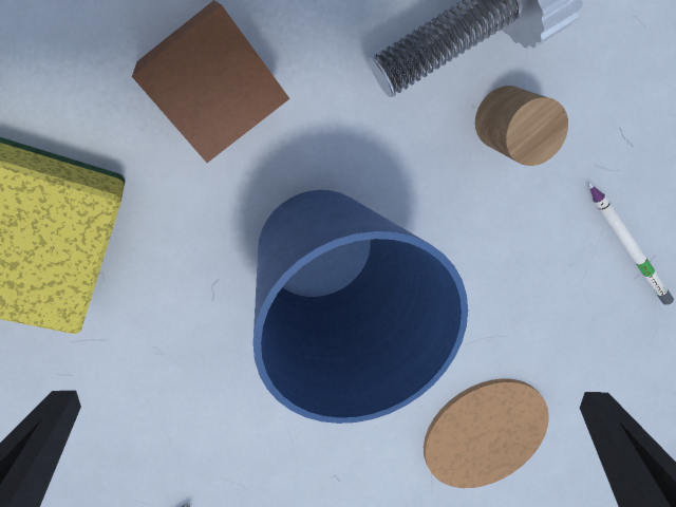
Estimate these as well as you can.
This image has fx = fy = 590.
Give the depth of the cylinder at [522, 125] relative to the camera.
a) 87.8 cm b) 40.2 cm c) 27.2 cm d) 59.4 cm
c)
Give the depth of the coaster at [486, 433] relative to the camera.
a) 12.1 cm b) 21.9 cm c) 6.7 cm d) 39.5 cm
d)
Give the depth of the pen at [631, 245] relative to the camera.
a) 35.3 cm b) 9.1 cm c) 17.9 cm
a)
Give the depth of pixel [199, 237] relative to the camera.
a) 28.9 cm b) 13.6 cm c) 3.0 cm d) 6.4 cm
a)
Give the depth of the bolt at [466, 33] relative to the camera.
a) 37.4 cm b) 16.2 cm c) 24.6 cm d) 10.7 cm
c)
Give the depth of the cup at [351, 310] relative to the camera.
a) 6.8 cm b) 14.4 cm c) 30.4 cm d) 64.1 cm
c)
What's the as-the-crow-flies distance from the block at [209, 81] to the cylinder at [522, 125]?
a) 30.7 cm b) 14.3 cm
b)
